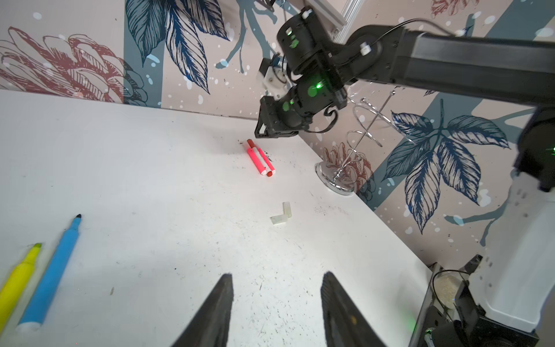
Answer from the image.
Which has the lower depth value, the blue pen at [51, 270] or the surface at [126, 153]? blue pen at [51, 270]
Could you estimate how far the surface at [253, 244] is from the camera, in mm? 357
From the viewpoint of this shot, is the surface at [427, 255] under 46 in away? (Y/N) Y
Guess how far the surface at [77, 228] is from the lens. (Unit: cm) 24.9
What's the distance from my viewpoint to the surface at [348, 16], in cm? 71.9
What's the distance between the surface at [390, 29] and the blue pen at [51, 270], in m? 0.451
